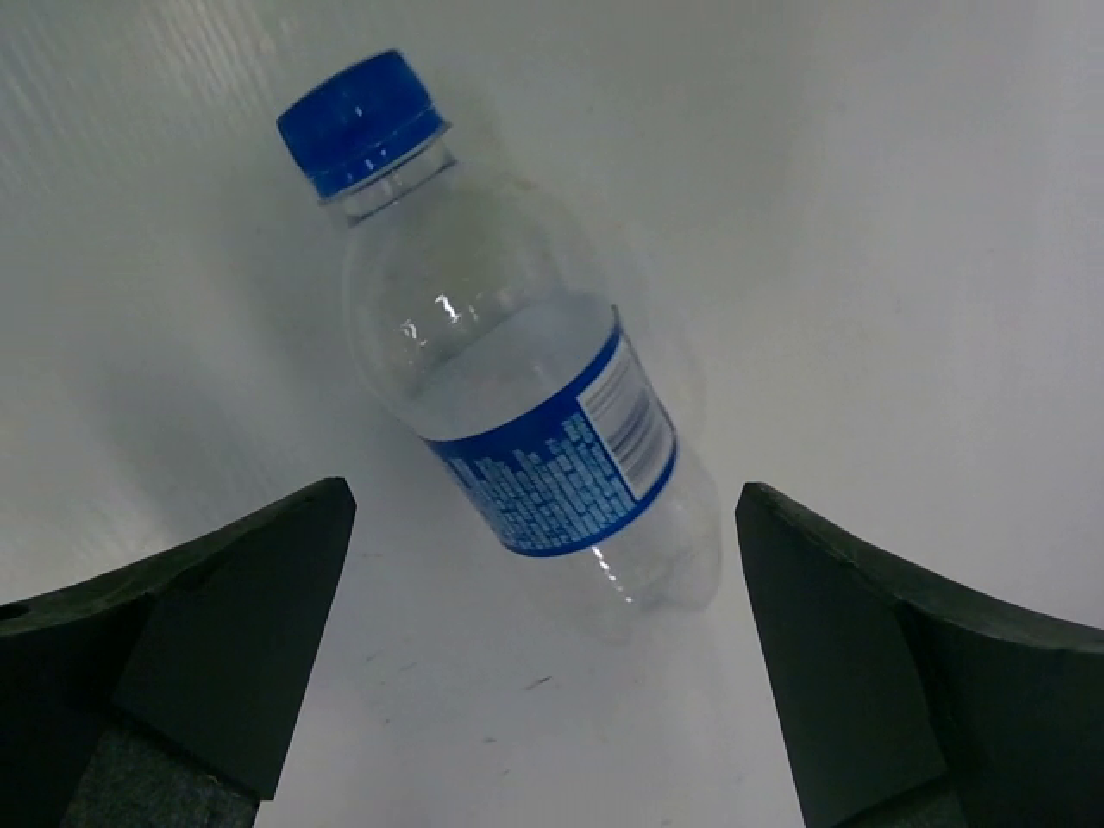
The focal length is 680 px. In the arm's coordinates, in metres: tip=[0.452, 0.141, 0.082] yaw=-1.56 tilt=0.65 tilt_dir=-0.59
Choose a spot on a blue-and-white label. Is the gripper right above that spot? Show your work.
Blue-and-white label: at (561, 475)
Going straight down, the gripper lands at: (532, 485)
Gap right in the image ≈ 0.007 m
Gap up in the image ≈ 0.002 m
Image right, in the arm's axes = (cos(yaw), sin(yaw)) = (cos(-1.56), sin(-1.56)) = (0.011, -1.000)
Image up, in the arm's axes = (-sin(yaw), cos(yaw)) = (1.000, 0.011)
Move = gap right * image right + gap up * image up = 0.007 * (0.011, -1.000) + 0.002 * (1.000, 0.011) = (0.002, -0.007) m
New position = tip + move = (0.452, 0.141) + (0.002, -0.007) = (0.454, 0.134) m
Distance to move = sqrt(0.002^2 + (-0.007)^2) = 0.007 m
Lined up (within 0.02 m)? 0.007 < 0.02, so yes
